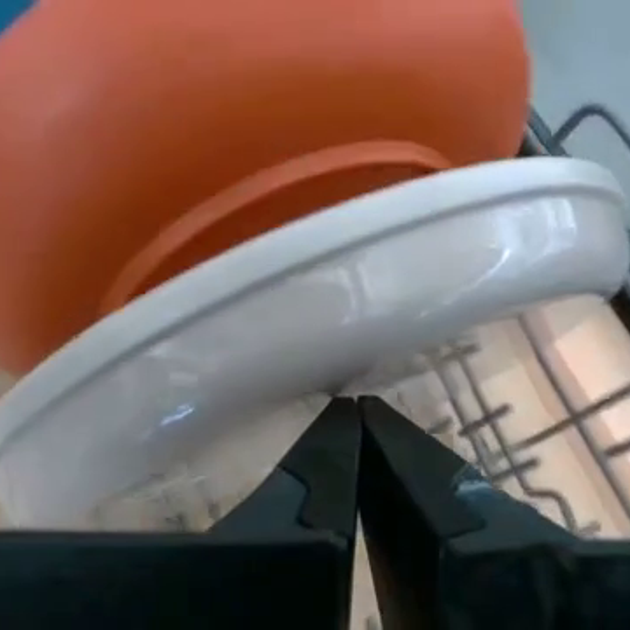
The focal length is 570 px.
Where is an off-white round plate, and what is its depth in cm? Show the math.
Location: (487, 238)
Opposite edges: (257, 239), (321, 389)
Size in pixels = sqrt((321 - 257)**2 + (389 - 239)**2) = 163 px
Actual size ~ 2.7 cm
Depth = focal length * actual size / size in pixels = 570 * 2.7 / 163 = 9.4 cm
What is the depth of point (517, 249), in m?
0.096
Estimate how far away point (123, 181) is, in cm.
10.8
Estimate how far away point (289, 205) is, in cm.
11.2
